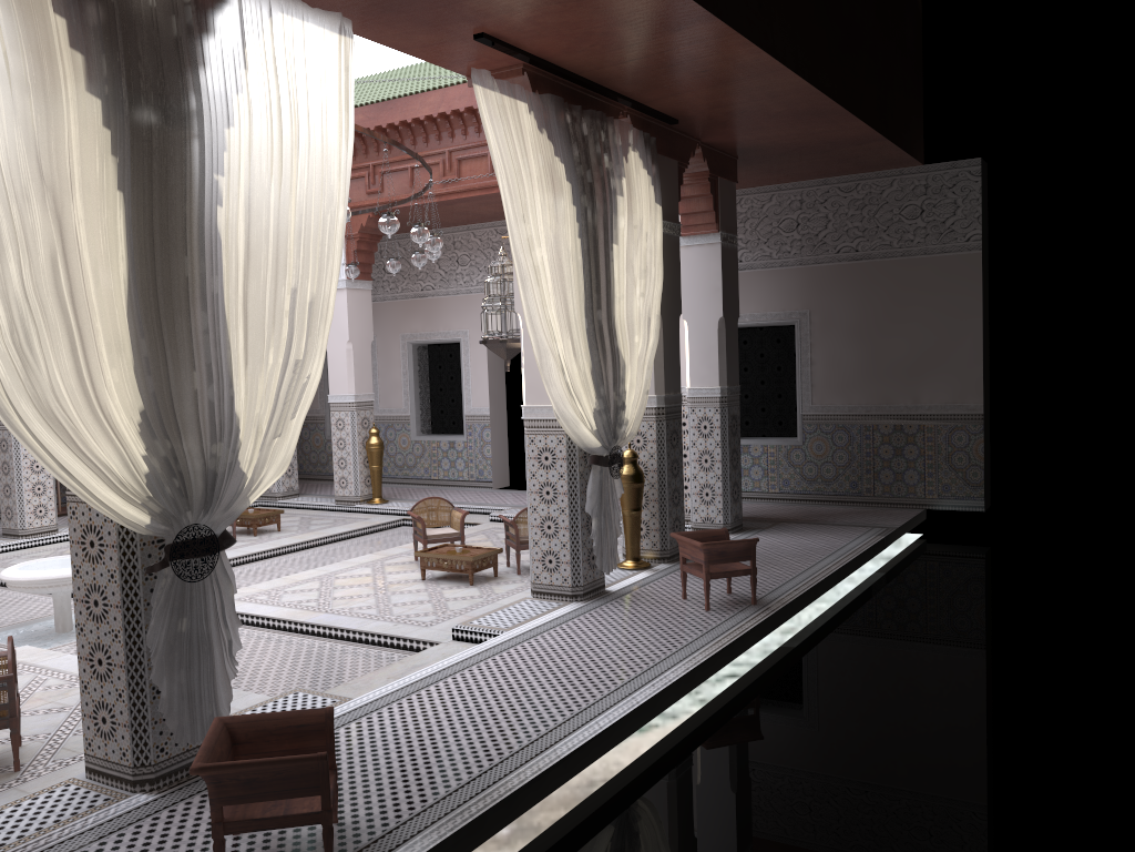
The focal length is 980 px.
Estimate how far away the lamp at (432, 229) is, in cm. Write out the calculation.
Endpoints: (432, 185), (430, 261)
True size ~ 34.8 cm
Apparent size = sqrt((432 - 430)**2 + (261 - 185)**2) = 76 px
Distance from the camera = focal length * true size / apparent size = 980 * 34.8 / 76 = 448.7 cm
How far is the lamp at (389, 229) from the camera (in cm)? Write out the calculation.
Endpoints: (386, 211), (396, 273)
True size ~ 32.6 cm
Apparent size = sqrt((396 - 386)**2 + (273 - 211)**2) = 63 px
Distance from the camera = focal length * true size / apparent size = 980 * 32.6 / 63 = 507.1 cm
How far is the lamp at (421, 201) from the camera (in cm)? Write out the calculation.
Endpoints: (421, 167), (418, 248)
True size ~ 32.3 cm
Apparent size = sqrt((421 - 418)**2 + (248 - 167)**2) = 81 px
Distance from the camera = focal length * true size / apparent size = 980 * 32.3 / 81 = 390.8 cm
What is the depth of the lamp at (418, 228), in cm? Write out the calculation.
Endpoints: (418, 197), (420, 270)
True size ~ 35.8 cm
Apparent size = sqrt((420 - 418)**2 + (270 - 197)**2) = 73 px
Distance from the camera = focal length * true size / apparent size = 980 * 35.8 / 73 = 480.6 cm
